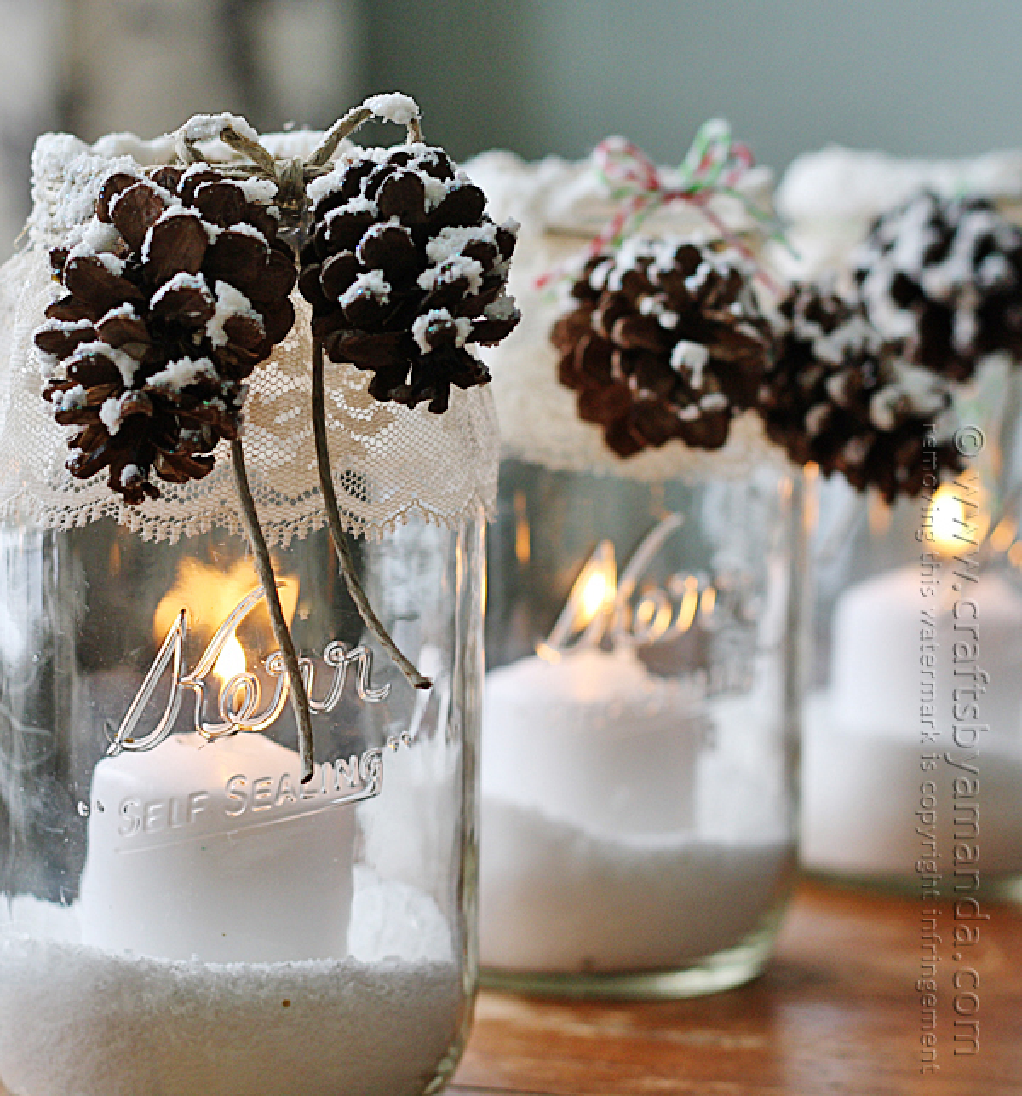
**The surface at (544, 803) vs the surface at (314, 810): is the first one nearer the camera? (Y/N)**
N

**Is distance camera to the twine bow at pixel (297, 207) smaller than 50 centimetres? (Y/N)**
Y

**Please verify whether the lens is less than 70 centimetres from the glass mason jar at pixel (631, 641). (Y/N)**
Y

